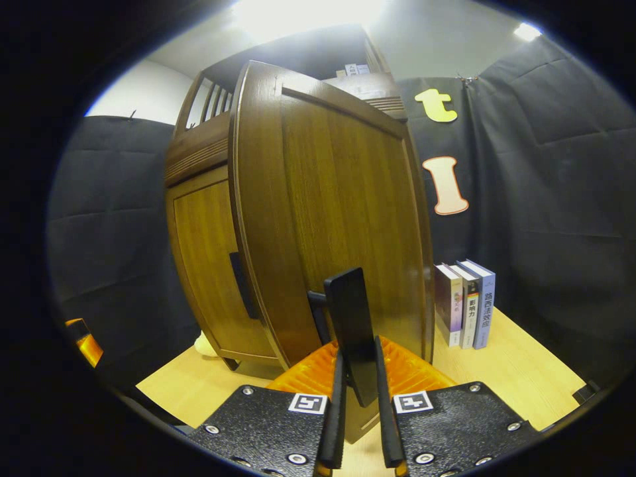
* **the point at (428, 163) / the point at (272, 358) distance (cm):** 76
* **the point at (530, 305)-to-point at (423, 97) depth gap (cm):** 16
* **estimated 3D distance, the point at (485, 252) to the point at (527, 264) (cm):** 17
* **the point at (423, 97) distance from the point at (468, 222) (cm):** 59
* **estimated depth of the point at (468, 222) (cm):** 59
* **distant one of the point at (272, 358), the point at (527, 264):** point at (527, 264)
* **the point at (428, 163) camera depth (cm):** 62
